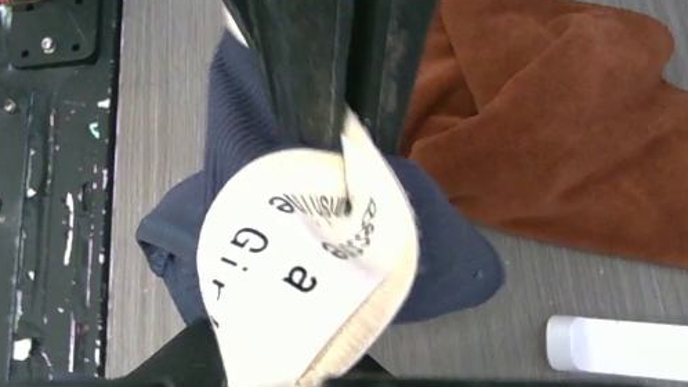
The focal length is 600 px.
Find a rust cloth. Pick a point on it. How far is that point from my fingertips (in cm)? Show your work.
Where the fingertips would meet: at (263, 283), depth ≈ 14.9 cm
Rust cloth: at (582, 155), depth ≈ 33.3 cm
Forward = object depth - fingertip depth = 33.3 - 14.9 = 18.4 cm
Right of the fingertips ≈ 17.4 cm
Down from the fingertips ≈ -4.9 cm
Total distance = √(forward² + right² + down²) = √(18.4² + 17.4² + (-4.9)²) = 25.8 cm
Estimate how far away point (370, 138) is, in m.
0.106
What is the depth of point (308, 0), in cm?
8.3
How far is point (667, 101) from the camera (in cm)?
35.1
